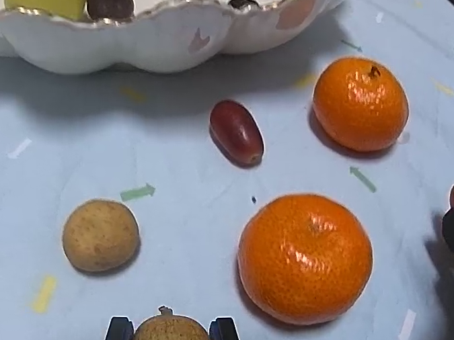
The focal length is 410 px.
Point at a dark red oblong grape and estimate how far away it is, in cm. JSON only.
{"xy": [235, 132], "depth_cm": 17.3}
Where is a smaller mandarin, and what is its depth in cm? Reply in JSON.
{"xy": [361, 104], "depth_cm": 16.1}
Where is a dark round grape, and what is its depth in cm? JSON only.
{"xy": [109, 1], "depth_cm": 21.1}
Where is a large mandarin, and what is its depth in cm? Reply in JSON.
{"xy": [305, 259], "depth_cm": 11.9}
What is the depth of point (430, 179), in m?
0.17
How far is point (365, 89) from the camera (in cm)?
16.0
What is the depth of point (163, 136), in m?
0.19
